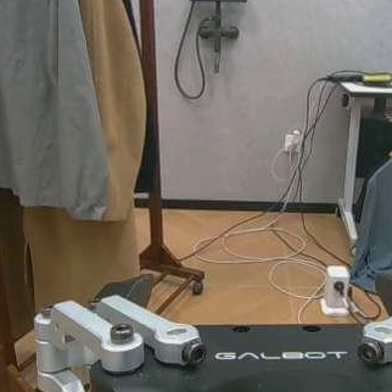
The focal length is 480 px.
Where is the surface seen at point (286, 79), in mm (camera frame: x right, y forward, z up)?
(450, 2317, 576)

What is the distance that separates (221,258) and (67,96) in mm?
1273

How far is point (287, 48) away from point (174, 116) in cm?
65.9

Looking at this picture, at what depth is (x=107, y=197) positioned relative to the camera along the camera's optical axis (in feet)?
3.251

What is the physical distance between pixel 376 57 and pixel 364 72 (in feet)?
0.296

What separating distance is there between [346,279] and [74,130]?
108.1cm

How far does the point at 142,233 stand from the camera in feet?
7.668

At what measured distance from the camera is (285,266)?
200.7cm

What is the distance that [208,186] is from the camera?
2.563 meters

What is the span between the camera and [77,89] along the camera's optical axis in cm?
96.6

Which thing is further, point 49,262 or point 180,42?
point 180,42

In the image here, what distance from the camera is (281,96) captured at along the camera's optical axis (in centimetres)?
235.1

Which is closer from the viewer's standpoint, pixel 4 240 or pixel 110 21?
pixel 110 21

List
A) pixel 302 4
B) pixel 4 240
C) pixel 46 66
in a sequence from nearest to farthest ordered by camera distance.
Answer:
pixel 46 66 → pixel 4 240 → pixel 302 4

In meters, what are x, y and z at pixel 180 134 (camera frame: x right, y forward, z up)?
(-0.074, 2.479, 0.318)

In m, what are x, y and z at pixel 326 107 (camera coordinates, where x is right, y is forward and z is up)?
(0.657, 2.334, 0.442)

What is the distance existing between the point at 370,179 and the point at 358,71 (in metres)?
0.713

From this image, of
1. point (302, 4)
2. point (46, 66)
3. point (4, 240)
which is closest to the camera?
point (46, 66)

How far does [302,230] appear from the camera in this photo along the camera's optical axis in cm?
233.1

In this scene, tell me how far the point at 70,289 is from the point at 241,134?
147.6 cm

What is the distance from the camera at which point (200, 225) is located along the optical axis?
7.947 feet

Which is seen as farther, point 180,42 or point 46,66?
point 180,42

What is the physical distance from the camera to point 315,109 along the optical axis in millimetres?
2343
